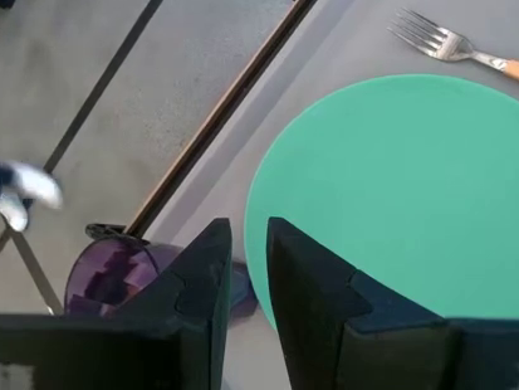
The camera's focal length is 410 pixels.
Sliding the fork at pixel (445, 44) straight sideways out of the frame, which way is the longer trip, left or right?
Left.
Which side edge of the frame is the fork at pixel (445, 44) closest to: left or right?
Right.
